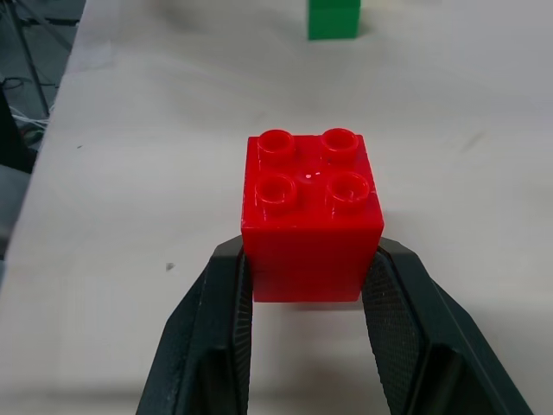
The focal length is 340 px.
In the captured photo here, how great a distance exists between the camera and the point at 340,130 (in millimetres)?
87

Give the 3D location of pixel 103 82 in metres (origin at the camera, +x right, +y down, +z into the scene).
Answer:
(-0.096, -0.070, 0.192)

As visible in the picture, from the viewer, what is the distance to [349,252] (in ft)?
0.261

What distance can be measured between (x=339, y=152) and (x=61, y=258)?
0.109 metres

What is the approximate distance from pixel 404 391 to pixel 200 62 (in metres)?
0.189

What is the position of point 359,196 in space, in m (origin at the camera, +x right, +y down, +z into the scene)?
(0.019, -0.002, 0.077)

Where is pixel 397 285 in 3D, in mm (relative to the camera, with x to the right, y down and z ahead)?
(25, 16, 70)

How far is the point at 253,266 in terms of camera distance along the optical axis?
3.35 inches

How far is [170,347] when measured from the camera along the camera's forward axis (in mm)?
61

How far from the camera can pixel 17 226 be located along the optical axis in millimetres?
137

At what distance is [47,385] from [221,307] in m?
0.075

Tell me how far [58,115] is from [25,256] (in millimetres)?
84

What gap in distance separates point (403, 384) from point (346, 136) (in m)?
0.056

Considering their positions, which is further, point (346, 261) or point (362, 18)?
point (362, 18)

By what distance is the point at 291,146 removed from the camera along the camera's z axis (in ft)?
0.275

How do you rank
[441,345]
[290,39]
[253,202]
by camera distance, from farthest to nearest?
1. [290,39]
2. [253,202]
3. [441,345]

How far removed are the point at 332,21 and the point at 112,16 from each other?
154 millimetres

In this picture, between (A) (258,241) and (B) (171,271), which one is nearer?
(A) (258,241)

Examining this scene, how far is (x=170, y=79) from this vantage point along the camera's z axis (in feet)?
0.619

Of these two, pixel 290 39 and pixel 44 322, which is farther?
pixel 290 39

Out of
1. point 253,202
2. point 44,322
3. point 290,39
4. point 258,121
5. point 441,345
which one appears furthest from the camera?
point 290,39

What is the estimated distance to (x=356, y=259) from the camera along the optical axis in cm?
8.2

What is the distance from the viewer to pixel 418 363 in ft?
0.199
